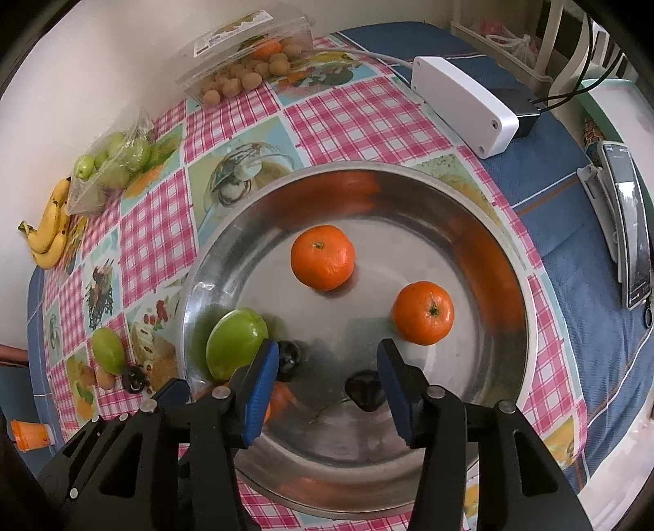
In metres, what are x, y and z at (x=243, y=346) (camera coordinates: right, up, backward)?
(-0.050, -0.040, -0.143)

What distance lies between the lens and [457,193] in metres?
0.133

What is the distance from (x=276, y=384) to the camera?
0.163 m

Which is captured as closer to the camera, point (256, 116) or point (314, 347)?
point (314, 347)

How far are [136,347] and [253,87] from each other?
333mm

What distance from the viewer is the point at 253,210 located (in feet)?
0.529

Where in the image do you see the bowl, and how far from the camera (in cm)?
[368,172], 15.0 cm

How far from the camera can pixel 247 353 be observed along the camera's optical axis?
0.144 metres

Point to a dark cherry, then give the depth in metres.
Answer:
(364, 392), 0.132 metres

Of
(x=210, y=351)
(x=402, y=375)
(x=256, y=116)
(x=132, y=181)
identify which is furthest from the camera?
(x=132, y=181)

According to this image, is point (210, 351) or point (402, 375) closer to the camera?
point (402, 375)

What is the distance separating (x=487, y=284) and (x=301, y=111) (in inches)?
8.97

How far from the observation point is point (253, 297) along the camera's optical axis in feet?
0.583

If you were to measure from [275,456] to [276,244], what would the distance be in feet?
0.507

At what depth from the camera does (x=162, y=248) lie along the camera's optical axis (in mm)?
212

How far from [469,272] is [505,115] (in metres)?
0.132

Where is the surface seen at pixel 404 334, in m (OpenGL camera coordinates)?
(0.045, -0.031, -0.136)

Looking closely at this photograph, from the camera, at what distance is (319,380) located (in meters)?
0.159

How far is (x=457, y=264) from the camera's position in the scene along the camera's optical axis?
15.0 centimetres
